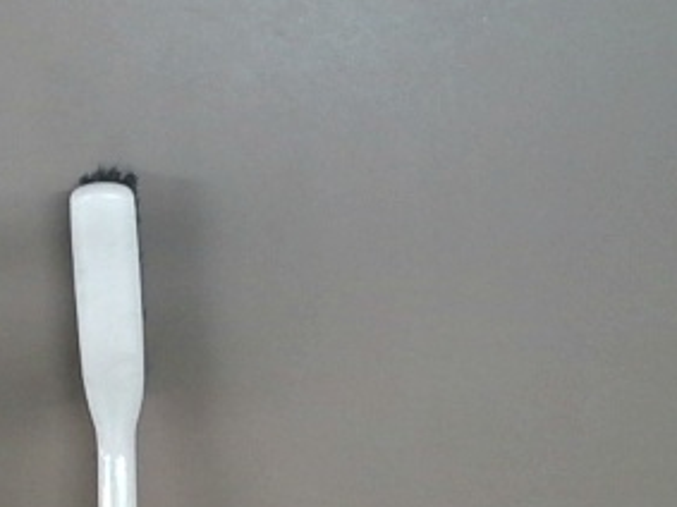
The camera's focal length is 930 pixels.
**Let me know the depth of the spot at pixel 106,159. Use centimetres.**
Somewhere near 56.7 centimetres.

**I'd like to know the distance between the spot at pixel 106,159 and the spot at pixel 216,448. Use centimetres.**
Somewhere around 20.6 centimetres.

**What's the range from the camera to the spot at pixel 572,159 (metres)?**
That's 0.614 metres.

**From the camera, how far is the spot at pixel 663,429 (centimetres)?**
65.8 centimetres.

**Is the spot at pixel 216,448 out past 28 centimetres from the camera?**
yep

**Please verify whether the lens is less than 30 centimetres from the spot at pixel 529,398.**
nope

